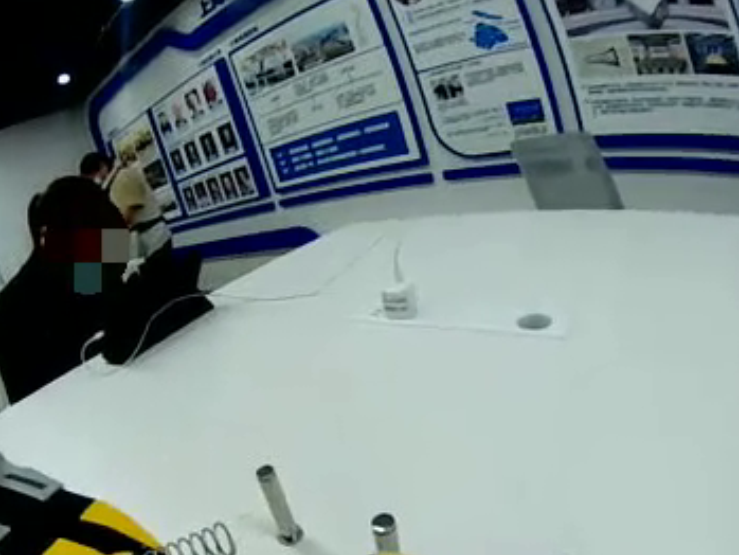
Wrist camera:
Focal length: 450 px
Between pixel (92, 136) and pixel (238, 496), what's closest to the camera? Pixel (238, 496).
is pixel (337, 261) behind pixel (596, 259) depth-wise yes
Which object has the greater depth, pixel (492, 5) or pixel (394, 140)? Probably pixel (394, 140).
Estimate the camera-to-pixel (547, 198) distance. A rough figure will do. That's 4ft.
